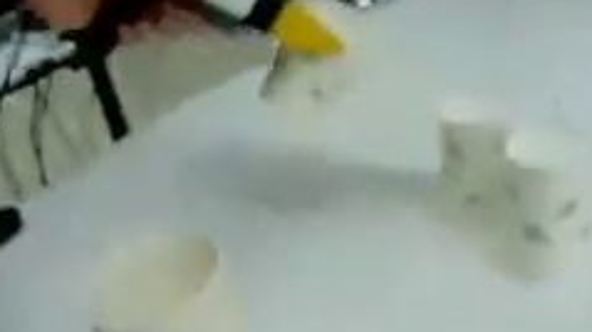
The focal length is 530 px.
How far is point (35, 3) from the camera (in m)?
0.292
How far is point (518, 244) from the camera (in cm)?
32.6
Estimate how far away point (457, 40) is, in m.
0.802
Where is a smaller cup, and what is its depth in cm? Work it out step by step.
Location: (471, 130)
Edges: (473, 100), (473, 206)
Size in the image = 206 − 100 = 106 px
True size ≈ 7.6 cm
Depth = focal length × true size / size in the image = 530 × 7.6 / 106 = 38.0 cm
